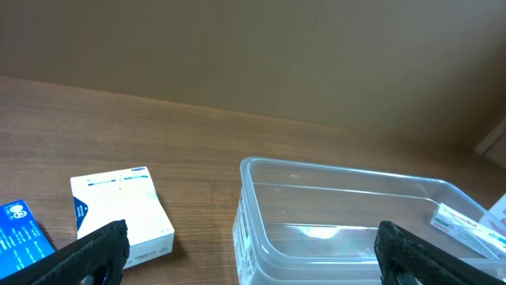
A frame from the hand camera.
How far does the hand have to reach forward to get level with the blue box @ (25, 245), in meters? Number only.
0.079

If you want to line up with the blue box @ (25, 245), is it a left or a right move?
left

